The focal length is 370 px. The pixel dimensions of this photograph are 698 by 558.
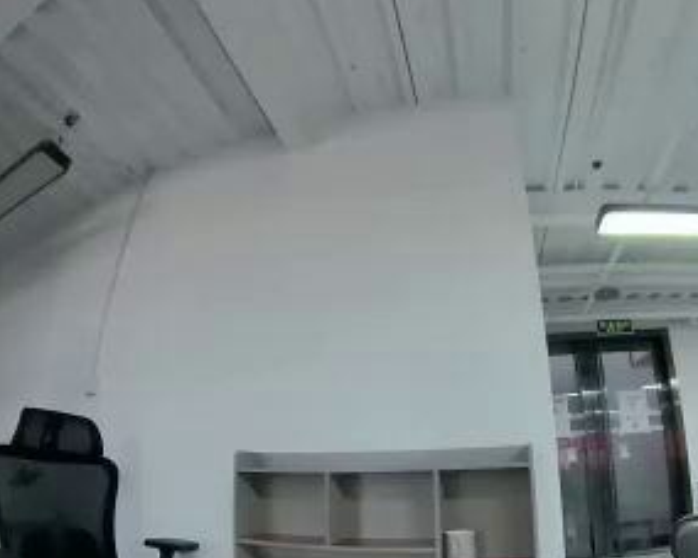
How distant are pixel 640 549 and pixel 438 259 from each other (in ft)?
11.216

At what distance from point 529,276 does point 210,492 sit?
132.8cm

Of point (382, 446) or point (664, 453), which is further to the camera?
point (664, 453)

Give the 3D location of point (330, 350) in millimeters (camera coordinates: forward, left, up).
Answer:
(1251, 66, -234)

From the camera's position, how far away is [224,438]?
4.068ft

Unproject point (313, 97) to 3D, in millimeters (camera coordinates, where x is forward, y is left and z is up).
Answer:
(1798, 188, 854)

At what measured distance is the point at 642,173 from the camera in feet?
5.996

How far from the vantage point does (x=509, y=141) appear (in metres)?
1.475

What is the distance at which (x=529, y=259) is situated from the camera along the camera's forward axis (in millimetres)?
1173

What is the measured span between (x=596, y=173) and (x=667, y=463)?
2846 mm

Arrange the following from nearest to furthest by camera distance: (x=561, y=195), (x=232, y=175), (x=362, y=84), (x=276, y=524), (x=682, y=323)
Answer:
1. (x=276, y=524)
2. (x=362, y=84)
3. (x=232, y=175)
4. (x=561, y=195)
5. (x=682, y=323)

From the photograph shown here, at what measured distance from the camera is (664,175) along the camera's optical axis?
162.0 cm

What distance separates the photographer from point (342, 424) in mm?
1110

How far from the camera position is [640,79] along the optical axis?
1.393 meters

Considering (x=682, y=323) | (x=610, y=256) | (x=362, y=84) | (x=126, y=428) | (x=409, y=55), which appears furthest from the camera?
(x=682, y=323)

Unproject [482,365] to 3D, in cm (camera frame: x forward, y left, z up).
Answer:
(104.7, -39.9, -25.0)

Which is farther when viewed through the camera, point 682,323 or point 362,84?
point 682,323

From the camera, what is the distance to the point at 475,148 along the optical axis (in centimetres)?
150.2

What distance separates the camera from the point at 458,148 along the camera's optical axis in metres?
1.529

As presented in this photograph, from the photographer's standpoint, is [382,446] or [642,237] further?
[642,237]

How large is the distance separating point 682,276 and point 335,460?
305.1cm

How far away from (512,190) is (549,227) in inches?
48.66

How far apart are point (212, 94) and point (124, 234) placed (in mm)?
857
